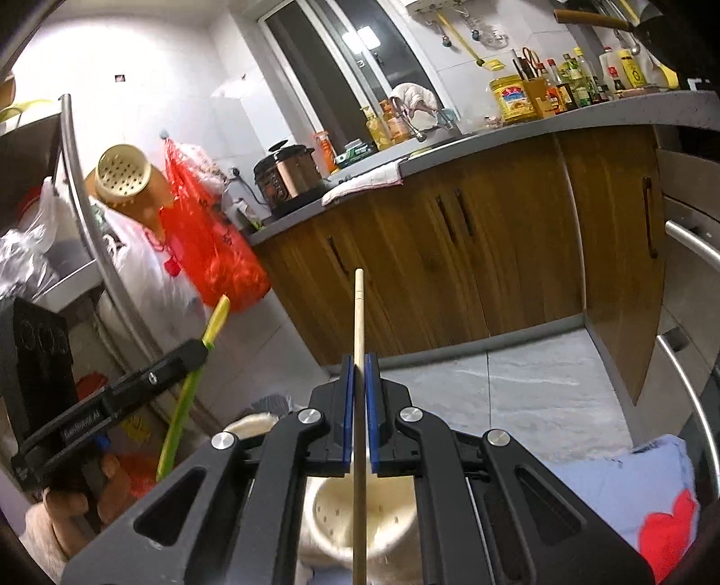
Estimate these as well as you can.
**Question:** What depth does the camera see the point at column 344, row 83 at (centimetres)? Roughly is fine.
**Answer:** The camera sees the point at column 344, row 83 at a depth of 125 centimetres.

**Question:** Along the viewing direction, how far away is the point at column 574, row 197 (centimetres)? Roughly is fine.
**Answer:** The point at column 574, row 197 appears at a camera distance of 61 centimetres.

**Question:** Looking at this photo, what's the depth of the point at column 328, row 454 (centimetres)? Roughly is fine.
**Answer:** Along the camera's viewing axis, the point at column 328, row 454 is 7 centimetres out.

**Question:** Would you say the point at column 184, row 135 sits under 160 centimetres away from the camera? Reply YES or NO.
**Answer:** YES

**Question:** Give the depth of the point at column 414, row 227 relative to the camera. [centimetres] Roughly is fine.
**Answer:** The camera is separated from the point at column 414, row 227 by 86 centimetres.

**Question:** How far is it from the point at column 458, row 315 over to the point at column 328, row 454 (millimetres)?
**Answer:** The direct distance between the point at column 458, row 315 and the point at column 328, row 454 works out to 982 millimetres.

